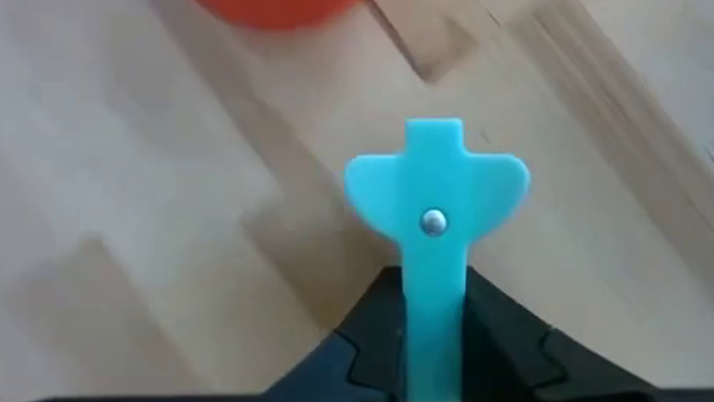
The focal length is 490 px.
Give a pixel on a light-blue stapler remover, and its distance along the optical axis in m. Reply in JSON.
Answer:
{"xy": [434, 220], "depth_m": 0.085}

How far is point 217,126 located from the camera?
0.126m

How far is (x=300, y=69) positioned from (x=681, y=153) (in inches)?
3.80

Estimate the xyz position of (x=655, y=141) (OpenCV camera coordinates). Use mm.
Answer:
(74, -15, 116)

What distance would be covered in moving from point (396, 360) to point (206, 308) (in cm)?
7.1

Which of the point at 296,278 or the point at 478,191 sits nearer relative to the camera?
the point at 478,191

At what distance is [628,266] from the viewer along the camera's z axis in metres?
0.115

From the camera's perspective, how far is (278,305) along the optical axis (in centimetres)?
12.2

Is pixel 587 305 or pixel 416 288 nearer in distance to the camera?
pixel 416 288

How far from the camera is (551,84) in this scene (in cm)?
11.9

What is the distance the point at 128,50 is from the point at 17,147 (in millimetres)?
37

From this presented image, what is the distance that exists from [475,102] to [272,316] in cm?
7.3

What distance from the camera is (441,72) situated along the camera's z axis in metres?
0.122

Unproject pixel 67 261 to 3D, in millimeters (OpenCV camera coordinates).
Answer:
(-72, 15, 128)

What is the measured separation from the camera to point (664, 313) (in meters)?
0.114

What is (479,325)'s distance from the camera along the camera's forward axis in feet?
0.269

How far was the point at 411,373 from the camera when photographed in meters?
0.091
